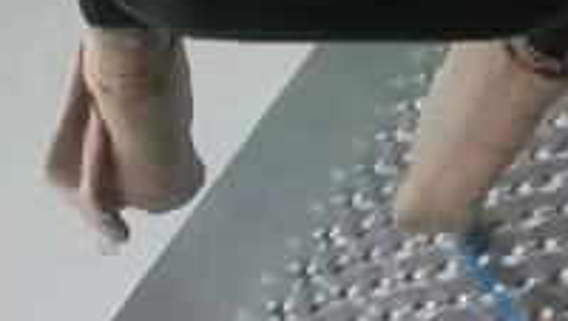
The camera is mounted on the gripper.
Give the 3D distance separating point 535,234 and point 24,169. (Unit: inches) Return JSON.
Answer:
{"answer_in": 9.5}
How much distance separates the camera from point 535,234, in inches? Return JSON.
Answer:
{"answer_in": 14.5}
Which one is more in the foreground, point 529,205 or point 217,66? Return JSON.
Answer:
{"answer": "point 529,205"}
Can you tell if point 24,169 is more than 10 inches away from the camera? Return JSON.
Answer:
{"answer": true}
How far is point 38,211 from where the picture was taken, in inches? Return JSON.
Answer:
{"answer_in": 16.0}
